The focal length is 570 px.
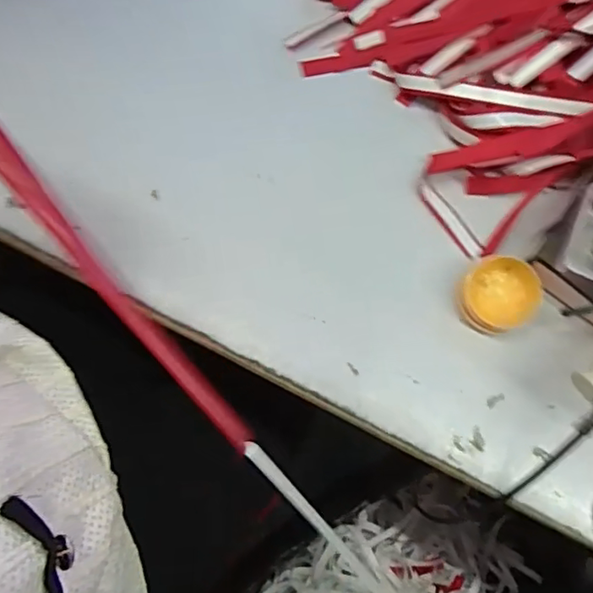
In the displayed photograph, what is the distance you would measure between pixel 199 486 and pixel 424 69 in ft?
1.584

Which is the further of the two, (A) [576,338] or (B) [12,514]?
(A) [576,338]

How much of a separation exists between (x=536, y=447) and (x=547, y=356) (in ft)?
0.221

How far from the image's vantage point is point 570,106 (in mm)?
450

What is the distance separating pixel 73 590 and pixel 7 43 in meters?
0.460

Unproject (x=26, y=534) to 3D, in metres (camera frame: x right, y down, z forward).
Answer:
(-0.129, 0.114, 0.272)

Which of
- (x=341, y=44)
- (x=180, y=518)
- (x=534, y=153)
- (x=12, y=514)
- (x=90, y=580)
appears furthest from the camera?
(x=180, y=518)

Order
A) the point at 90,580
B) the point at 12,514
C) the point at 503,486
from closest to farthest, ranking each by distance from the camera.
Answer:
the point at 12,514 → the point at 90,580 → the point at 503,486

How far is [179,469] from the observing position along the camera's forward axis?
633mm

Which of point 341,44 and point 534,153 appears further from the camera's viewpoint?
point 341,44

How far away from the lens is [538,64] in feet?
1.515

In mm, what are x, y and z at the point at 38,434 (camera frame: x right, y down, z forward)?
(-155, 83, 342)

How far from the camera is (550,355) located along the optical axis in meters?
0.423

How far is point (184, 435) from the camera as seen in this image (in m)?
0.627

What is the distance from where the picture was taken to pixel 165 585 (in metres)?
0.623

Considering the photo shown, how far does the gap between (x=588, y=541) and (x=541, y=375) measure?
116 mm

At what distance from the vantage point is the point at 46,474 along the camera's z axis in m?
0.320

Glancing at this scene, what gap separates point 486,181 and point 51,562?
15.35 inches

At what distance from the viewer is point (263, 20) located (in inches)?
19.32

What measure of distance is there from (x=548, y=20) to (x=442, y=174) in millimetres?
143

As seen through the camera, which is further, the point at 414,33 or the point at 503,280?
the point at 414,33

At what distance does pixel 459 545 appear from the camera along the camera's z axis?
0.804 m

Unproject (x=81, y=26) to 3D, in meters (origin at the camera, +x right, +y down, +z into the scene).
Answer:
(-0.193, -0.243, 0.512)
